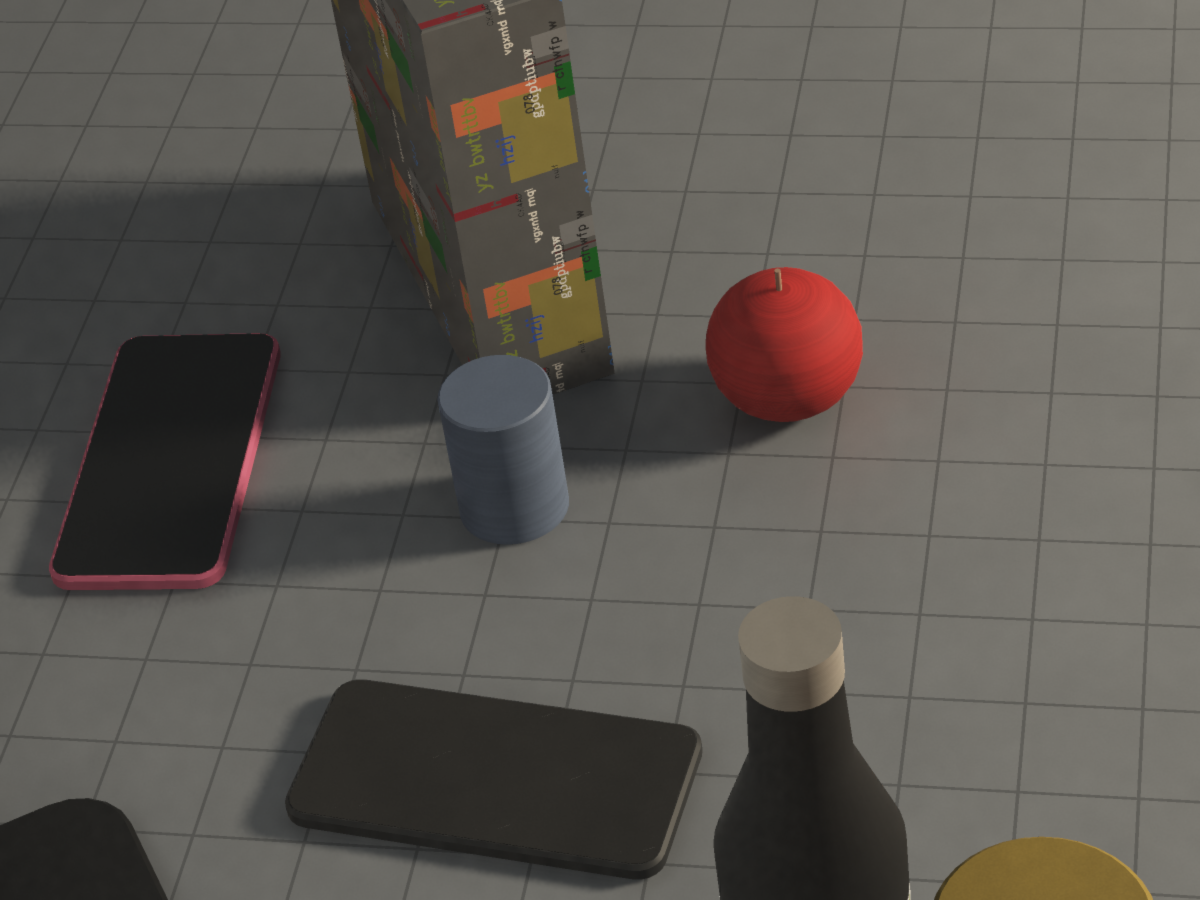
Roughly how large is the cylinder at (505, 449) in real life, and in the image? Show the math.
Real span ≈ 7.9 cm
Endpoints: (487, 356), (523, 542)
Span in pixels = √((523 - 487)² + (542 - 356)²) = 189 px
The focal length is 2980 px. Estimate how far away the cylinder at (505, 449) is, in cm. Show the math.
Depth = focal length · real span / span in pixels = 2980 · 7.9 / 189 = 124.6 cm
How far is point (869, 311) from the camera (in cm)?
131.7
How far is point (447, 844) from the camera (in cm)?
111.3
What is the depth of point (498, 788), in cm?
112.6
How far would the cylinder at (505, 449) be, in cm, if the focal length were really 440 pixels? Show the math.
Depth = focal length · real span / span in pixels = 440 · 7.9 / 189 = 18.4 cm
